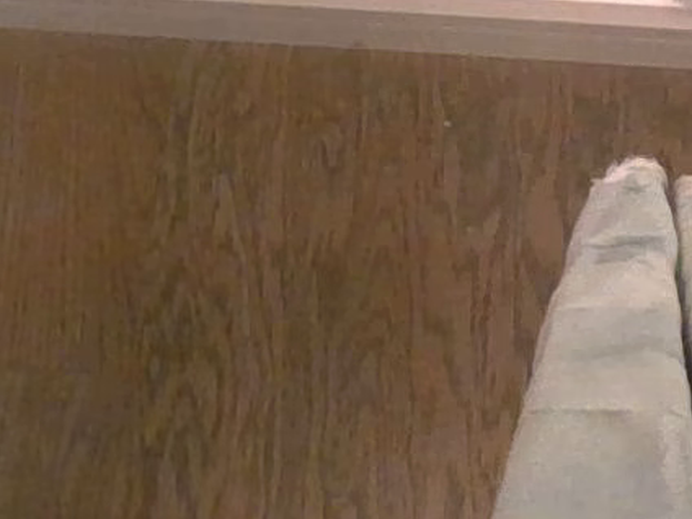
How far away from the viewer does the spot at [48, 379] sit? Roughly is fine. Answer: ~70 centimeters.
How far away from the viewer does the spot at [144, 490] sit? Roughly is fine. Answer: ~68 centimeters.
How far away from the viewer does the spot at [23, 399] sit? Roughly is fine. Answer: ~70 centimeters.
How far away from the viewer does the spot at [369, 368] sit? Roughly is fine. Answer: ~67 centimeters.
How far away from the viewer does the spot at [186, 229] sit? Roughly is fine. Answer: ~71 centimeters.
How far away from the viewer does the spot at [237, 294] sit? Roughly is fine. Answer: ~69 centimeters.
